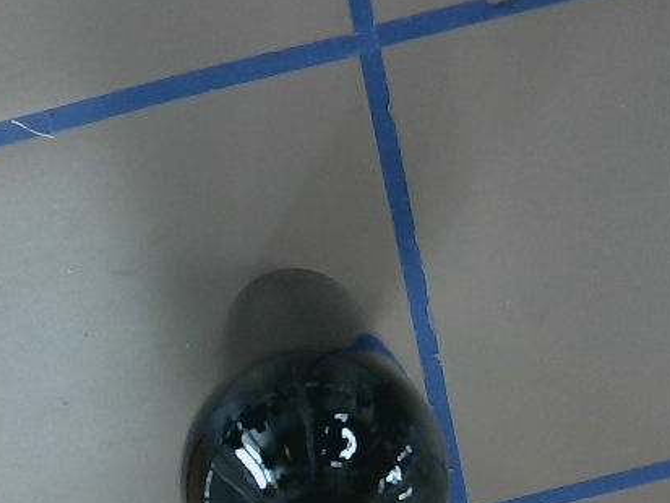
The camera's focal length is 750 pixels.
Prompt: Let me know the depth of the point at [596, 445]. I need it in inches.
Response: About 15.1 inches.

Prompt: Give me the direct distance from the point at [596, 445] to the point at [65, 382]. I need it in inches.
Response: About 10.4 inches.

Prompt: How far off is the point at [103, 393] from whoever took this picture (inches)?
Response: About 13.6 inches.

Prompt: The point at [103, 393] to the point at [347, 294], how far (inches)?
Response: About 4.9 inches.

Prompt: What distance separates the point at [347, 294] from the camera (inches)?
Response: About 13.8 inches.

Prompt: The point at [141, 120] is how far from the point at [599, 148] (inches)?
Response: About 8.1 inches.

